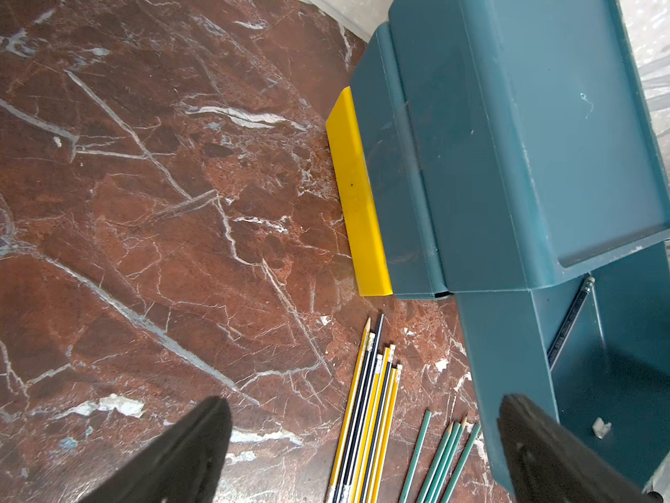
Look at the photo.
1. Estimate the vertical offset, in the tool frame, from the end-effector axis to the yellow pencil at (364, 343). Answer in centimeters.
down by 15.0 cm
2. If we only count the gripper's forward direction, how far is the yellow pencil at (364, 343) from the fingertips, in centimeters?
18.5 cm
